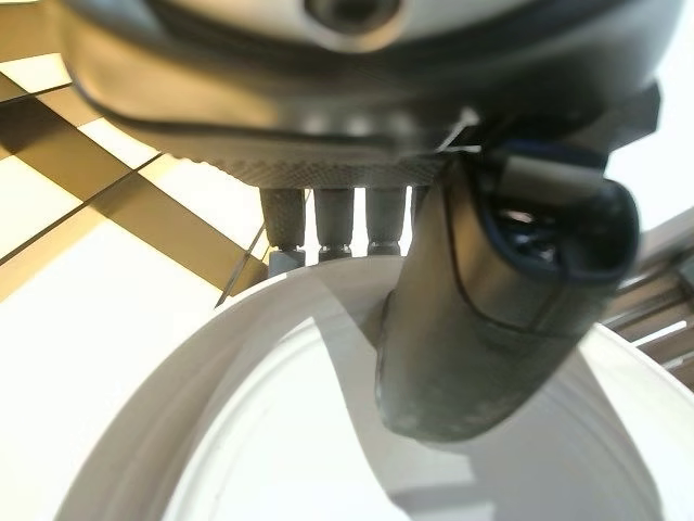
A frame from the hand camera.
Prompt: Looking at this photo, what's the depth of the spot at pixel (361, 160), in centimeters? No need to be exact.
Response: Roughly 6 cm.

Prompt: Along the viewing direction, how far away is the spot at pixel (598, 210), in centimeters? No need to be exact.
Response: Roughly 5 cm.

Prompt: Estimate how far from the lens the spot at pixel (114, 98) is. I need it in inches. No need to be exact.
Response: Roughly 2 in.

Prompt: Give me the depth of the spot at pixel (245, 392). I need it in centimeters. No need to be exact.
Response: Roughly 10 cm.

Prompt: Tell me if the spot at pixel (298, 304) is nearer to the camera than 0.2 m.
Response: Yes.

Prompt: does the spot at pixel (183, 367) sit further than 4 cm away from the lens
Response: Yes.

